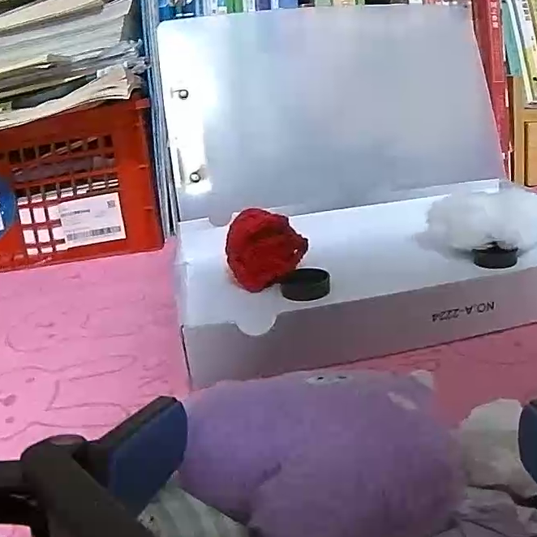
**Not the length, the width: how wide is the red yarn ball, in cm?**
Approximately 5.3 cm.

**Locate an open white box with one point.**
column 436, row 317

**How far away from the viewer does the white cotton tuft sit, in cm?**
Approximately 44.1 cm.

